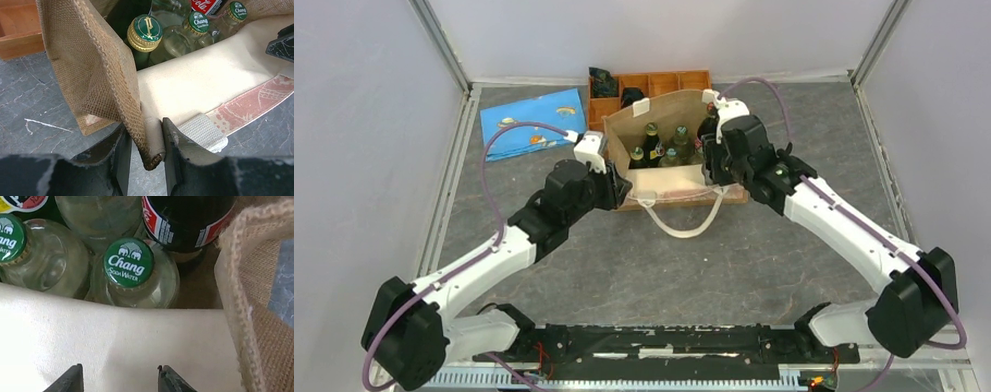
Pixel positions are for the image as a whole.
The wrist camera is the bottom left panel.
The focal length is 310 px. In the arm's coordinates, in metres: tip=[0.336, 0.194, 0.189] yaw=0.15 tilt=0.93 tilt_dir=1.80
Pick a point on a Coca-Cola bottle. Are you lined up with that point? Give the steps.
Coca-Cola bottle: at (187, 198)
Going straight down, the gripper lands at: (124, 372)
Gap right in the picture: about 0.034 m
Gap up in the picture: about 0.090 m
Picture right, in the arm's axes = (cos(yaw), sin(yaw)) = (cos(0.15), sin(0.15)) = (0.989, 0.149)
Picture up, in the arm's axes = (-sin(yaw), cos(yaw)) = (-0.149, 0.989)
Move = gap right * picture right + gap up * picture up = 0.034 * (0.989, 0.149) + 0.090 * (-0.149, 0.989) = (0.020, 0.094) m
Target = tip + move = (0.336, 0.194) + (0.020, 0.094) = (0.356, 0.288) m
Distance to move = sqrt(0.020^2 + 0.094^2) = 0.096 m
Lined up (within 0.02 m)? 0.096 >= 0.02, so no
